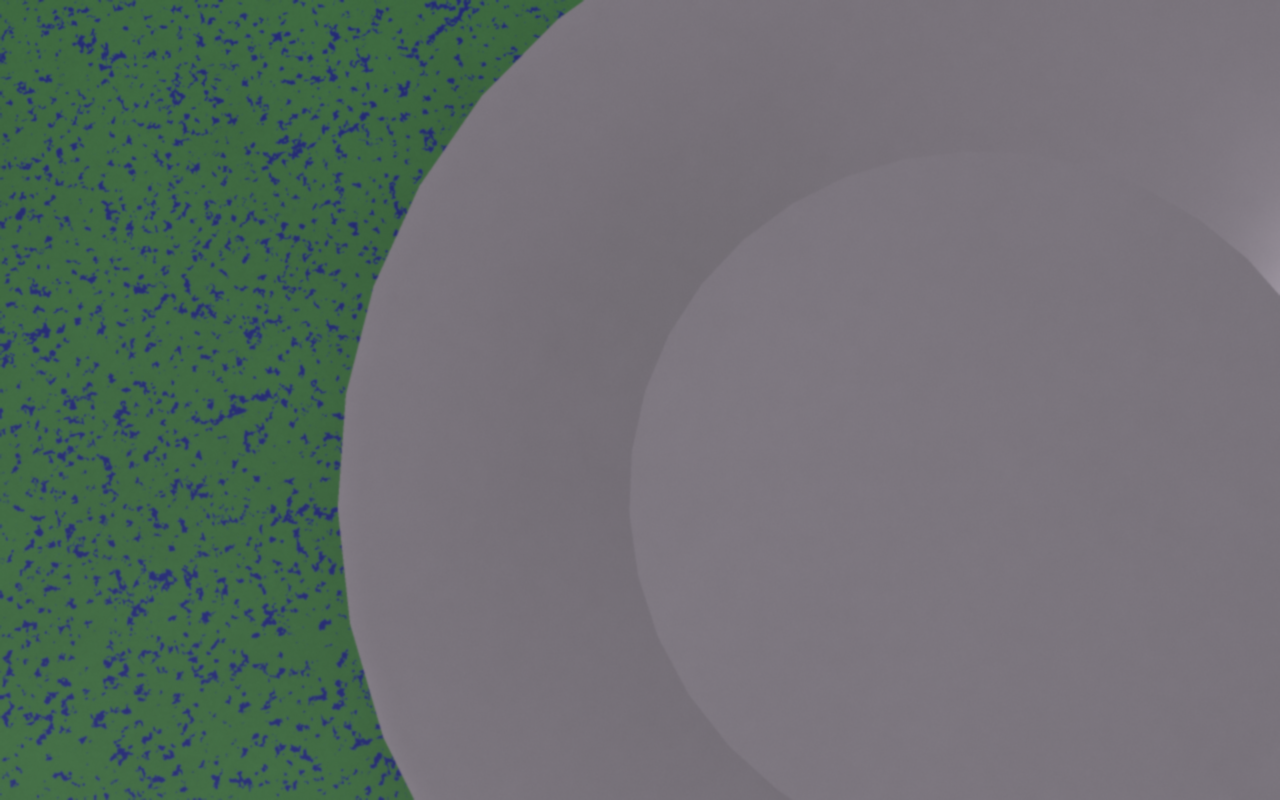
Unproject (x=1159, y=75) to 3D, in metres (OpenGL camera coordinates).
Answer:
(0.076, 0.047, -0.336)

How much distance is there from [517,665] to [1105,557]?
8.4cm

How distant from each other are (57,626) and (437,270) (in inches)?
2.89

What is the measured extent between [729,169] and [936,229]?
0.103 ft

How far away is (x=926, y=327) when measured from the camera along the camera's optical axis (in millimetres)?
333

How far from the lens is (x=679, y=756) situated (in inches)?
12.36

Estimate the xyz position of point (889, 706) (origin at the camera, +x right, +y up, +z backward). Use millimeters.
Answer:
(34, -42, -319)

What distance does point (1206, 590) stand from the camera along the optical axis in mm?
323

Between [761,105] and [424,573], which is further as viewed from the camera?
[761,105]

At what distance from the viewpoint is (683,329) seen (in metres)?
0.33

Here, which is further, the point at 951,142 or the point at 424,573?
the point at 951,142

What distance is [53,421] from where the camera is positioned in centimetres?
33.3

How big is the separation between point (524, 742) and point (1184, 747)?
0.09 meters

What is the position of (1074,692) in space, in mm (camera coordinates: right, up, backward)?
(60, -41, -319)

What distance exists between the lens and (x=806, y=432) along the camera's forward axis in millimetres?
329

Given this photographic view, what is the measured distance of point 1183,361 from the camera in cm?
33.1

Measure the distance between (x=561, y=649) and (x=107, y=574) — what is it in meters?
0.07

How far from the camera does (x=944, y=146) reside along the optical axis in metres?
0.34

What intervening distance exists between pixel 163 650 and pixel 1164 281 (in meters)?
0.15

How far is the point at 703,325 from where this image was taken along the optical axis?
332 mm

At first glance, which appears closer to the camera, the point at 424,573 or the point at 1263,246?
the point at 424,573
